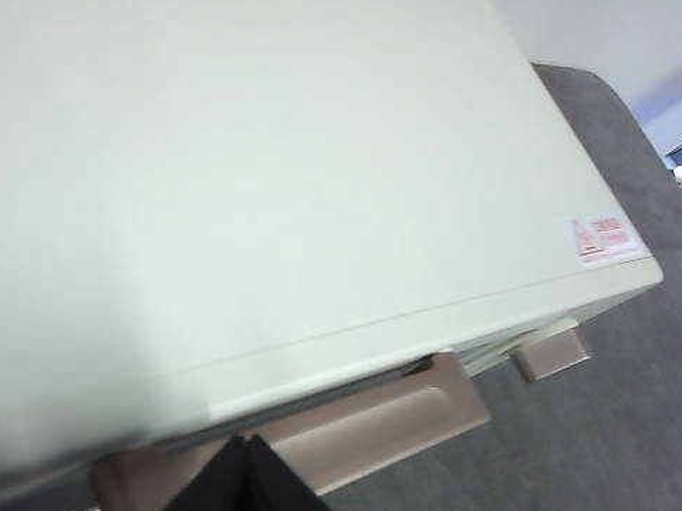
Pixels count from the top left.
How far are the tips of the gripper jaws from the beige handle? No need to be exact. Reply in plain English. The fingertips are 66 millimetres from the beige handle.
